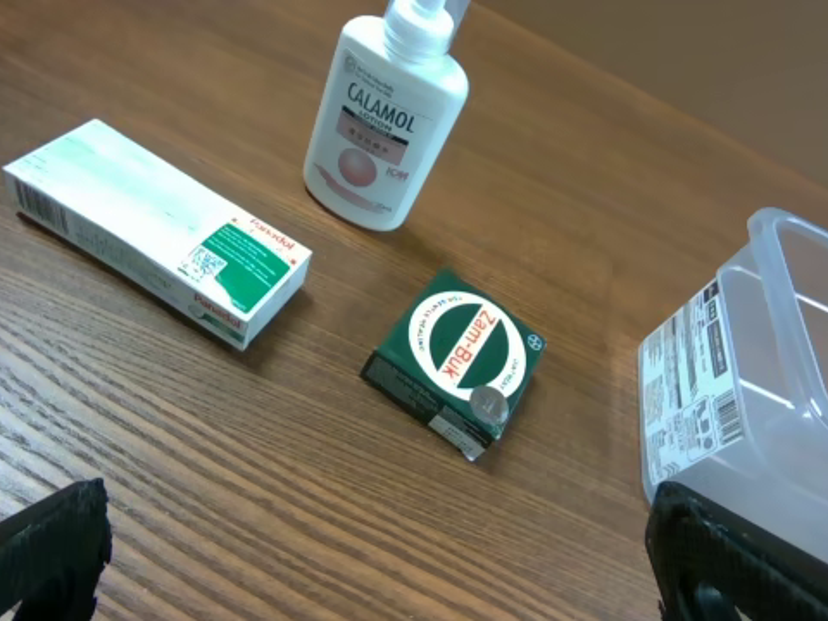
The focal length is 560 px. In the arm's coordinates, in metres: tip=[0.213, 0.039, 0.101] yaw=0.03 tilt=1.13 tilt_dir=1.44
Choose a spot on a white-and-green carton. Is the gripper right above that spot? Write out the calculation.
White-and-green carton: at (221, 266)
Spot straight below the gripper: (266, 617)
Gap right in the picture ~ -0.037 m
Gap up in the picture ~ 0.120 m
Picture right, in the arm's axes = (cos(yaw), sin(yaw)) = (cos(0.03), sin(0.03)) = (1.000, 0.030)
Picture up, in the arm's axes = (-sin(yaw), cos(yaw)) = (-0.030, 1.000)
Move = gap right * picture right + gap up * picture up = -0.037 * (1.000, 0.030) + 0.120 * (-0.030, 1.000) = (-0.041, 0.119) m
Goal = tip + move = (0.213, 0.039) + (-0.041, 0.119) = (0.172, 0.158) m
Distance to move = sqrt((-0.041)**2 + 0.119**2) = 0.126 m
Lined up (within 0.02 m)? 0.126 >= 0.02, so no
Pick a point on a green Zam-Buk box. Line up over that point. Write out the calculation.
Green Zam-Buk box: at (452, 364)
Spot straight below the gripper: (266, 617)
Gap right in the picture ~ 0.064 m
Gap up in the picture ~ 0.096 m
Picture right, in the arm's axes = (cos(yaw), sin(yaw)) = (cos(0.03), sin(0.03)) = (1.000, 0.030)
Picture up, in the arm's axes = (-sin(yaw), cos(yaw)) = (-0.030, 1.000)
Move = gap right * picture right + gap up * picture up = 0.064 * (1.000, 0.030) + 0.096 * (-0.030, 1.000) = (0.061, 0.098) m
Goal = tip + move = (0.213, 0.039) + (0.061, 0.098) = (0.274, 0.137) m
Distance to move = sqrt(0.061**2 + 0.098**2) = 0.115 m
Lined up to begin with (within 0.02 m)? 0.115 >= 0.02, so no
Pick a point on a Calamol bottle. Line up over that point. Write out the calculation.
Calamol bottle: at (399, 85)
Spot straight below the gripper: (266, 617)
Gap right in the picture ~ 0.019 m
Gap up in the picture ~ 0.192 m
Picture right, in the arm's axes = (cos(yaw), sin(yaw)) = (cos(0.03), sin(0.03)) = (1.000, 0.030)
Picture up, in the arm's axes = (-sin(yaw), cos(yaw)) = (-0.030, 1.000)
Move = gap right * picture right + gap up * picture up = 0.019 * (1.000, 0.030) + 0.192 * (-0.030, 1.000) = (0.013, 0.193) m
Goal = tip + move = (0.213, 0.039) + (0.013, 0.193) = (0.226, 0.232) m
Distance to move = sqrt(0.013**2 + 0.193**2) = 0.193 m
Lined up to begin with (within 0.02 m)? 0.193 >= 0.02, so no
